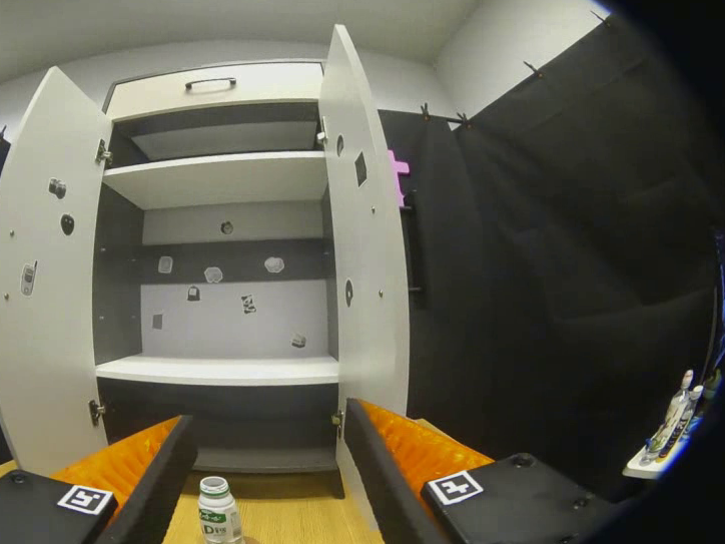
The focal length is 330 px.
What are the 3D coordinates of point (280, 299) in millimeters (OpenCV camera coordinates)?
(-212, 81, 815)

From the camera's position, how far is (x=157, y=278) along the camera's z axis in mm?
732

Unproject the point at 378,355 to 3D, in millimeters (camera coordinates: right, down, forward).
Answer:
(22, 107, 360)

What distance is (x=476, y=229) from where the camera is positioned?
1.219 m

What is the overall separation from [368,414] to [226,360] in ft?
2.184

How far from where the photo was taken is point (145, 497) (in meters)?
0.057

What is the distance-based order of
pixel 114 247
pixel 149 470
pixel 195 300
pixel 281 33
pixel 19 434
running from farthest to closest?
1. pixel 281 33
2. pixel 195 300
3. pixel 114 247
4. pixel 19 434
5. pixel 149 470

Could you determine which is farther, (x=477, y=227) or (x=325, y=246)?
(x=477, y=227)

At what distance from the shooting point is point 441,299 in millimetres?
1135

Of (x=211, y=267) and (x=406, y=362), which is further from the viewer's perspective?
(x=211, y=267)

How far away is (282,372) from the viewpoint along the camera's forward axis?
1.906 ft

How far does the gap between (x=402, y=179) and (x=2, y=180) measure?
3.875 ft

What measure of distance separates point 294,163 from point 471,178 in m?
0.912

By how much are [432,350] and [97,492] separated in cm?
113.3

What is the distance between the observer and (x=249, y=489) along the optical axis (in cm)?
54.3

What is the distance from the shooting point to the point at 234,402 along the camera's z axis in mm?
744

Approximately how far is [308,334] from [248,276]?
23.7 centimetres

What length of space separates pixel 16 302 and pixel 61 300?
119 mm

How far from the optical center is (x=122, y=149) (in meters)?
0.540

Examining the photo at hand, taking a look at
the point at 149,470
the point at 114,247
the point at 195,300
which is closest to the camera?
the point at 149,470

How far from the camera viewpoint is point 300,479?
0.620m

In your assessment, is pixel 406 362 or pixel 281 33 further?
pixel 281 33

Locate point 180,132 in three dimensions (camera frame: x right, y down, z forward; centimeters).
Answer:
(-41.5, -39.8, 62.3)
